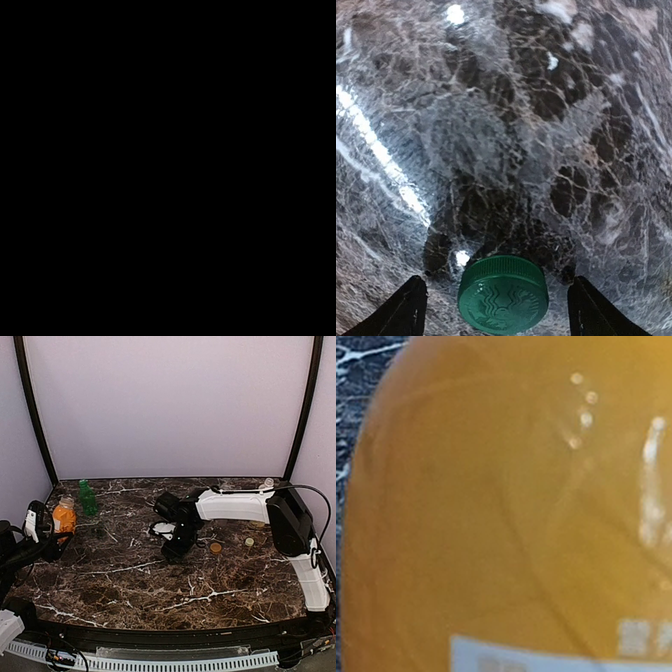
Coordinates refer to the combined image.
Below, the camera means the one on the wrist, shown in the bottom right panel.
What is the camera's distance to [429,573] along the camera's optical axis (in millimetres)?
51

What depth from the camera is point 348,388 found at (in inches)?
18.51

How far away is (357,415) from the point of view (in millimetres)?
445

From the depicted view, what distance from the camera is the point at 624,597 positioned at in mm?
45

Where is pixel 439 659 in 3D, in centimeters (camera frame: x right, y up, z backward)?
(-0.6, -1.3, -5.0)

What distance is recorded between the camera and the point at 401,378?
0.191ft

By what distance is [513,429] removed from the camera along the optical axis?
1.90 inches

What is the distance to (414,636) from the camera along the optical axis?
0.169ft

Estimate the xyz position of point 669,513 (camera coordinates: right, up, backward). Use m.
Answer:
(0.013, -0.001, -0.045)

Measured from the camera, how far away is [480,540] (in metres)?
0.048

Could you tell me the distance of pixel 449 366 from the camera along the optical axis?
0.174ft

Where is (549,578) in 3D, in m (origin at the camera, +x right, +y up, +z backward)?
(0.004, -0.006, -0.046)
